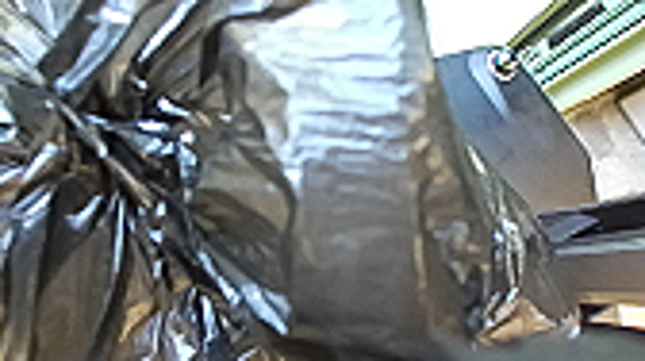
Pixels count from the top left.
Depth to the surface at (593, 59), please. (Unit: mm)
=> 816 mm
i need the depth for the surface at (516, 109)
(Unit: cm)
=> 55.2 cm
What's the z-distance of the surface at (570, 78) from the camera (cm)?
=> 89.1 cm
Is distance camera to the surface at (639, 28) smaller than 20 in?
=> No
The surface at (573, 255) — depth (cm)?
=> 19.9 cm
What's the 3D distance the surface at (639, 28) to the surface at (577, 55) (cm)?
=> 12.8 cm
